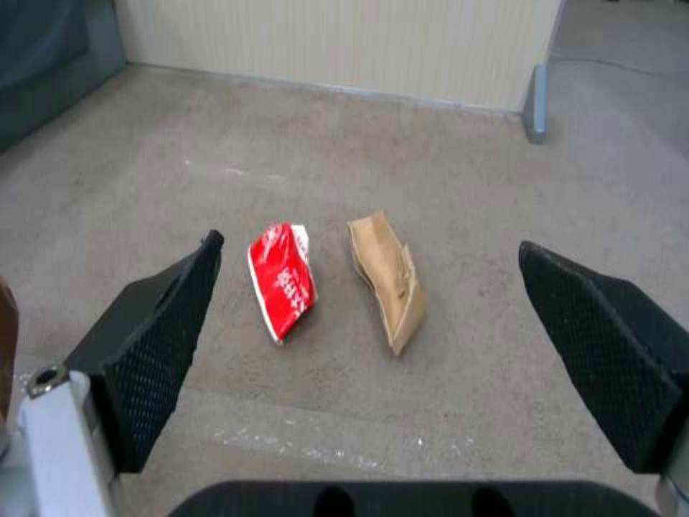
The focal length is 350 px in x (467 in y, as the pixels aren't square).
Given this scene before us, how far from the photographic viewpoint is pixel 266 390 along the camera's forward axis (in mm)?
448

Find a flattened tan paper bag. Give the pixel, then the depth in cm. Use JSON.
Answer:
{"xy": [391, 283], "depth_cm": 52.2}

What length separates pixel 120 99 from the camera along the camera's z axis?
3.144 feet

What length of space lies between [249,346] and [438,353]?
26.3 cm

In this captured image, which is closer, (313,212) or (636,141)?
(313,212)

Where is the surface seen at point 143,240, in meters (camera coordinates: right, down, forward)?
(-0.351, -0.025, 0.610)

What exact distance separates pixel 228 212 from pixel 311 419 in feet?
1.22

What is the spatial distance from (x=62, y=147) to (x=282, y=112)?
507mm

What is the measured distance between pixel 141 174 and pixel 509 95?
0.96m

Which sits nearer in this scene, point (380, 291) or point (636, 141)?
point (380, 291)

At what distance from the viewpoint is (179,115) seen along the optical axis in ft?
3.00

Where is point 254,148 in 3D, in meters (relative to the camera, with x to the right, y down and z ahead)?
(-0.214, -0.196, 0.828)

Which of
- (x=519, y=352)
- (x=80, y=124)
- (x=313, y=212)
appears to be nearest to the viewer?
(x=519, y=352)

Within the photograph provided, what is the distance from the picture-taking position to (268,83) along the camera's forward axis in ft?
3.52

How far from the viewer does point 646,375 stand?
0.237ft

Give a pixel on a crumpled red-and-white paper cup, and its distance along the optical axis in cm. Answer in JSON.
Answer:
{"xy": [282, 280], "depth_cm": 51.5}

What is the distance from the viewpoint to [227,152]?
2.664 feet

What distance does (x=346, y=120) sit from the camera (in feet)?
3.11

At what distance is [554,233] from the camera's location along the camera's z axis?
0.68 meters
